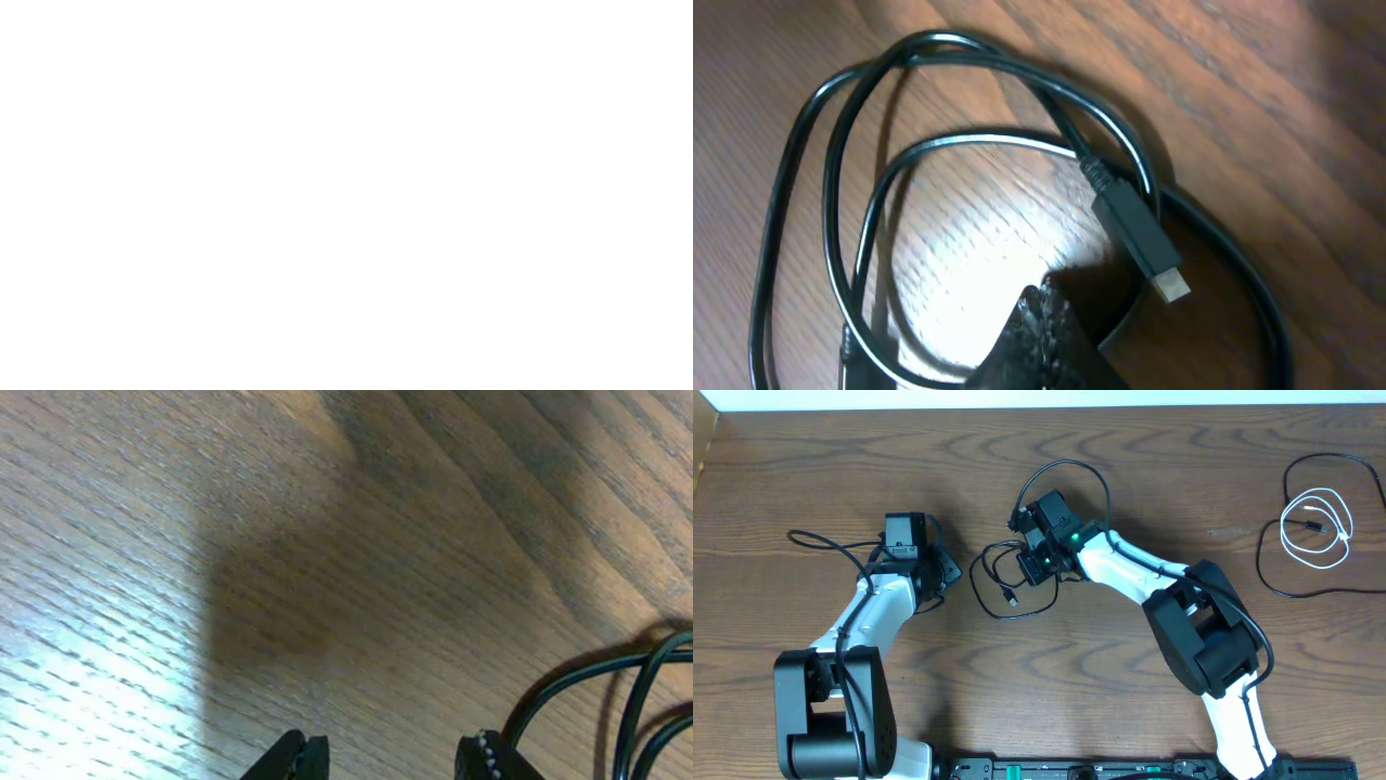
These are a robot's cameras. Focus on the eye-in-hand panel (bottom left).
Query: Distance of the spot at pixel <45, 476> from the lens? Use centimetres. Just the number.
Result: 11.0
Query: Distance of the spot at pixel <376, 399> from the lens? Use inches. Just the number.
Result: 4.7
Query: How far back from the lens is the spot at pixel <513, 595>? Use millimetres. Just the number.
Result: 131
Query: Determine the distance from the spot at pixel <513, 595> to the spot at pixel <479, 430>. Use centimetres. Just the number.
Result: 4.6
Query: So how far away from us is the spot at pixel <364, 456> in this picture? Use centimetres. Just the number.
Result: 12.0
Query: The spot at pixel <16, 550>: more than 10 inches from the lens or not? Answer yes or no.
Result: No
